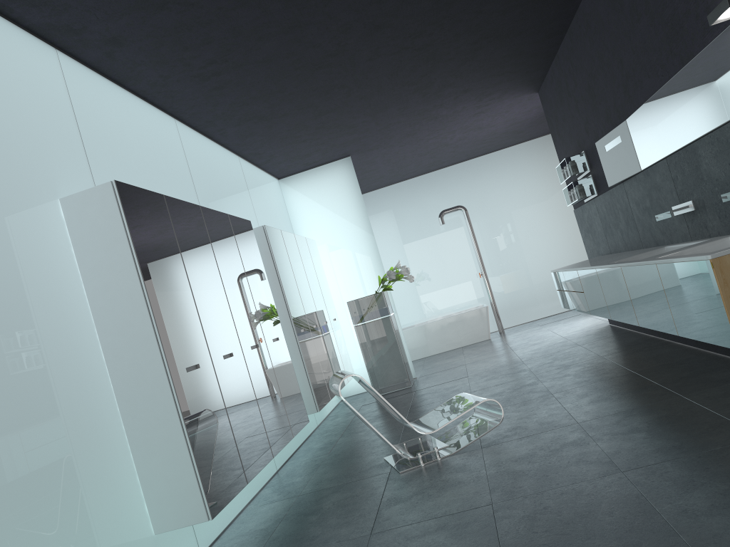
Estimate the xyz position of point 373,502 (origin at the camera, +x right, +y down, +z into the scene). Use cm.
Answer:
(6, 154, 451)

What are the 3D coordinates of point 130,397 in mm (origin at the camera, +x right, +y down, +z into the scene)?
(-1473, 692, 3977)

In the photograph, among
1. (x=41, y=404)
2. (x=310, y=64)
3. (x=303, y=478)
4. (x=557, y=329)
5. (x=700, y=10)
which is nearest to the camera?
(x=41, y=404)

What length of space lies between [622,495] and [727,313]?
1.18 meters

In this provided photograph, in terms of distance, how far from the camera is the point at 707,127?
4654 millimetres

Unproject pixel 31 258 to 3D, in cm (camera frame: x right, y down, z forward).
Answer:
(-189, -17, 359)

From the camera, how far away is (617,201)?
24.4 feet

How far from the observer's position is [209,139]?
7478 mm

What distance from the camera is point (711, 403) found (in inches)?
176

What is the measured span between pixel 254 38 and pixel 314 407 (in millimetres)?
3928

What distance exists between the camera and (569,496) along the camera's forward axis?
11.7 ft

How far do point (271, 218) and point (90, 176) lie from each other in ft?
15.8

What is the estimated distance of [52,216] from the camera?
391cm

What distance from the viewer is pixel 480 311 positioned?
12680 mm

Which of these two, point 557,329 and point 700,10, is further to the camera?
point 557,329

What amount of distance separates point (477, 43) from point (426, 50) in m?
0.65

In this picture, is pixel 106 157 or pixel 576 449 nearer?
pixel 576 449

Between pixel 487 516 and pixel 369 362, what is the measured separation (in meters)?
5.91

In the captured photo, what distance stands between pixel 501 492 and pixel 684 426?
132cm

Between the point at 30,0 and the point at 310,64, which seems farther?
the point at 310,64

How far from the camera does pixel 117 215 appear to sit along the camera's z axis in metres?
3.97

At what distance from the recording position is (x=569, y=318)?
40.3 ft

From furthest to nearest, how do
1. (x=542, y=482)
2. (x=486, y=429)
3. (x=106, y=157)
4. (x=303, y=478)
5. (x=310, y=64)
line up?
(x=310, y=64), (x=303, y=478), (x=486, y=429), (x=106, y=157), (x=542, y=482)
